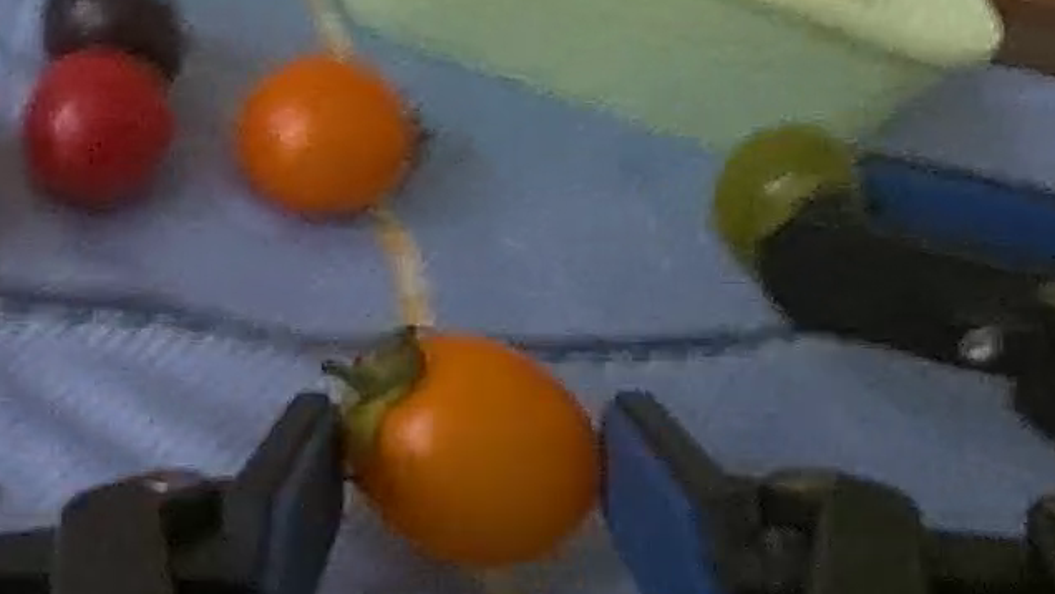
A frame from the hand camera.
Input: The dark tomato at (95, 130): how wide? [cm] Digits only.
Output: 2.4
Input: Camera-to-dark tomato at (95, 130) range? [cm] Digits only.
Output: 19.3
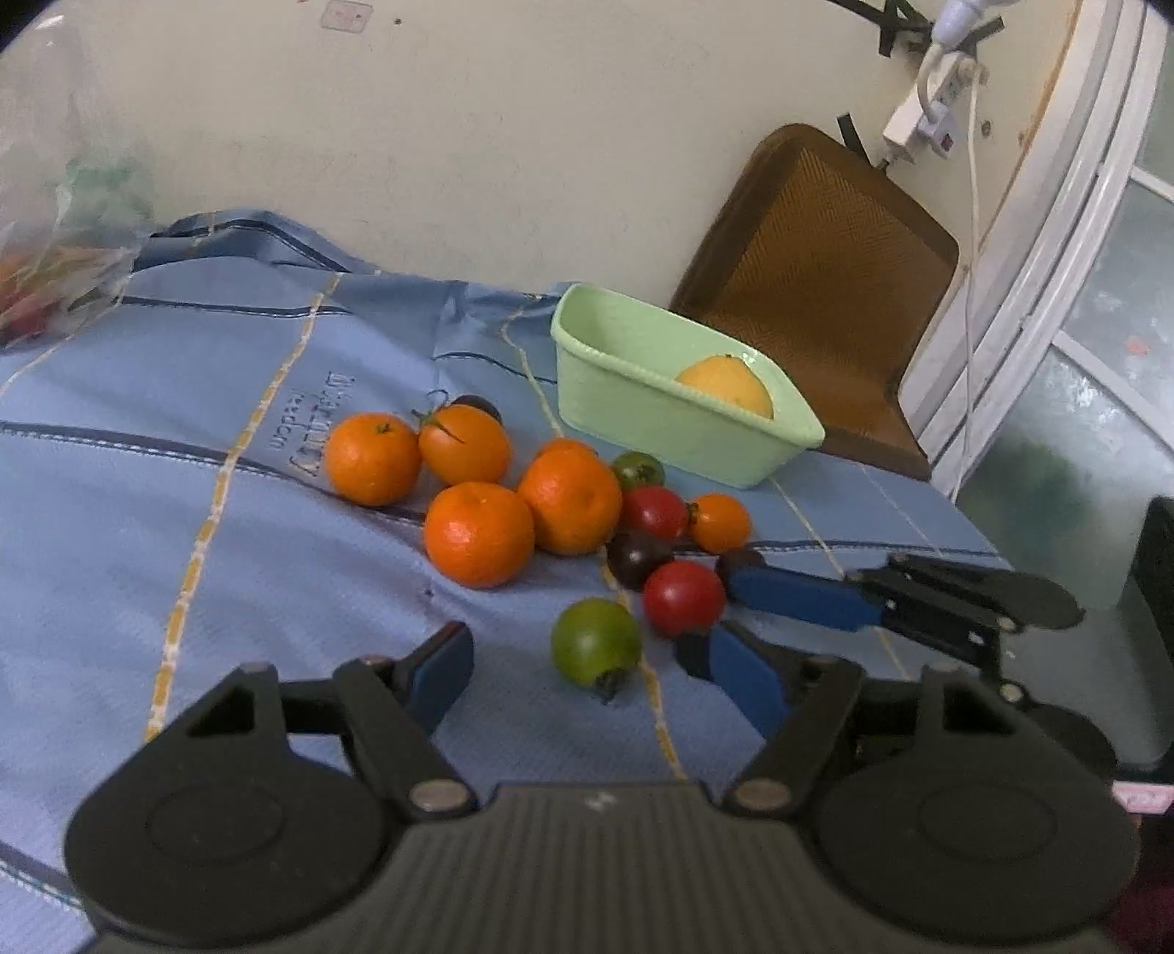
Input: The green tomato at (596, 647): how wide? [cm] Digits only.
Output: 2.6
Input: Camera-to-pale green plastic basket range? [cm] Digits only.
Output: 29.1
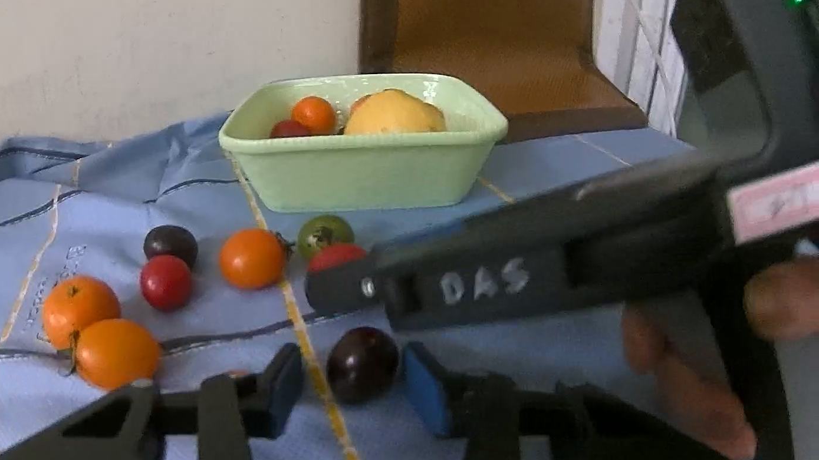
Input: The dark purple tomato at (365, 356): how wide? [cm] Digits only.
Output: 2.6
Input: Camera-to-red tomato at (165, 276) range? [cm] Digits only.
Output: 18.6
